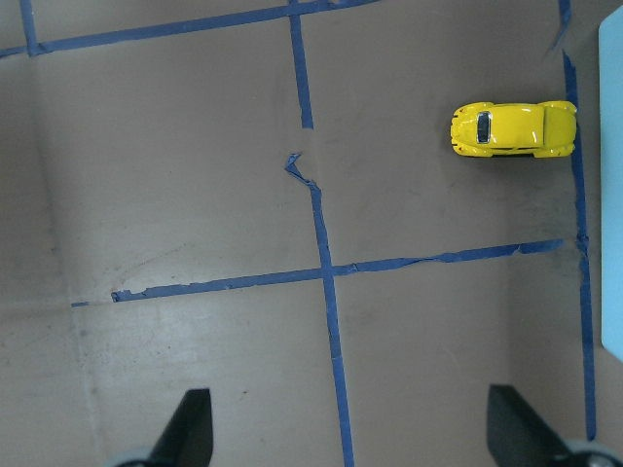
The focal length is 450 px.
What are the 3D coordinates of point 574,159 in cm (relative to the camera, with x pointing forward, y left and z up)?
(40.8, -23.4, 6.5)

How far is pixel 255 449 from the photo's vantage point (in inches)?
17.74

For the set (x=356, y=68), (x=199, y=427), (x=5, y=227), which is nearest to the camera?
(x=199, y=427)

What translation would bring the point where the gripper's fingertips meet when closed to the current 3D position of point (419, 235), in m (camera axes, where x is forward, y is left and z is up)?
(0.260, -0.084, 0.055)

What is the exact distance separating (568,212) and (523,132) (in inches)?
3.92

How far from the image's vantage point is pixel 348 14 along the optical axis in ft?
1.304

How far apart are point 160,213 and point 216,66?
5.72 inches

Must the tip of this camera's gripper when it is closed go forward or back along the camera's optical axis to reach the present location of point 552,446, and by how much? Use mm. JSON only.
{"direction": "back", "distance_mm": 49}

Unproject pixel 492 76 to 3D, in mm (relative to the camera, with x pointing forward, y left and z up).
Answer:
(402, -156, 138)

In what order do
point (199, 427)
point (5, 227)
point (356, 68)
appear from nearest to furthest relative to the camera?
point (199, 427), point (356, 68), point (5, 227)

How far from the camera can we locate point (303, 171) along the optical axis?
0.416 meters

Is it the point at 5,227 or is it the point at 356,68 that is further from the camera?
the point at 5,227

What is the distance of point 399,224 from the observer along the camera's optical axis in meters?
0.419

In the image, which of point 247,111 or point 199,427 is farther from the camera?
point 247,111

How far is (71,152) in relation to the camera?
42.0 centimetres

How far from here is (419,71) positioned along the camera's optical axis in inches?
15.84

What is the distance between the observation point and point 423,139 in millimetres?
410

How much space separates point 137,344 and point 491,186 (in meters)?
0.370

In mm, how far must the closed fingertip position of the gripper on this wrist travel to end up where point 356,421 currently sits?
313

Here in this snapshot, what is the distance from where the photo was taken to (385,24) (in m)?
0.398

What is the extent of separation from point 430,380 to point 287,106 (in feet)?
0.965

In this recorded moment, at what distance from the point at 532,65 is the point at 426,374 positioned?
301mm

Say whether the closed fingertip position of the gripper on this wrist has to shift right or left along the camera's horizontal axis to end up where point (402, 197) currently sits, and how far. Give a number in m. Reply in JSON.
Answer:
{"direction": "right", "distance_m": 0.068}

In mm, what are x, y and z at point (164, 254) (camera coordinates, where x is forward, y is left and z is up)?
(429, 146, -23)

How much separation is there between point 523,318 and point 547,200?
0.370ft

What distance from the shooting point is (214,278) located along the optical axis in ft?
1.412
